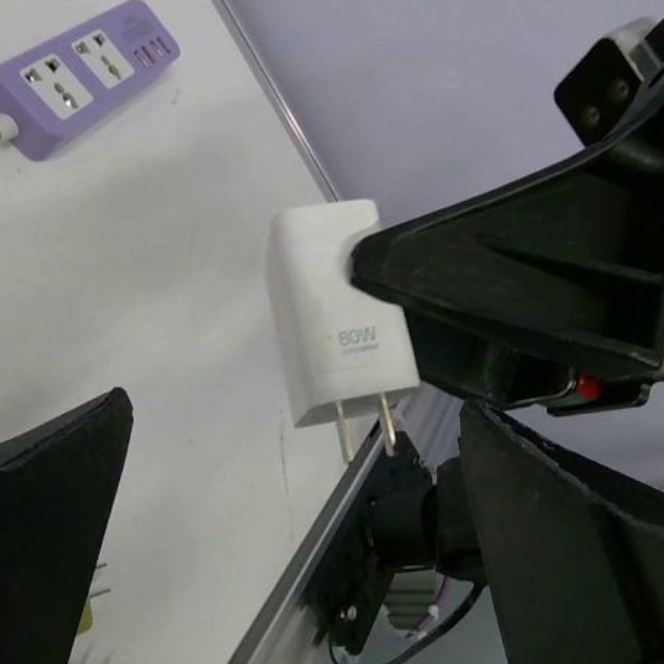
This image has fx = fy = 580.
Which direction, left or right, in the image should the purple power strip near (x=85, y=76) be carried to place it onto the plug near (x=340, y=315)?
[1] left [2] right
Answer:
[2] right
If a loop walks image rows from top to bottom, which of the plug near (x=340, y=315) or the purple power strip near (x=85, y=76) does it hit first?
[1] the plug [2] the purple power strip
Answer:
[2] the purple power strip
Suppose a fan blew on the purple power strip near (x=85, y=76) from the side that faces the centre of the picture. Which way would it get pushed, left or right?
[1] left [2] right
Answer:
[1] left
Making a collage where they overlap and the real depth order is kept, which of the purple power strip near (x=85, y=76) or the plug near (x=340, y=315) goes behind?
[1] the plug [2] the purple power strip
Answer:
[2] the purple power strip
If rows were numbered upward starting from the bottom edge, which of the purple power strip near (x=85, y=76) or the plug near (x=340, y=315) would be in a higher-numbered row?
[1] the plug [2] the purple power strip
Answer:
[2] the purple power strip
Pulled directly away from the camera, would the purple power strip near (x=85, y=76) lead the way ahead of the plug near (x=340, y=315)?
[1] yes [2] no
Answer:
[1] yes
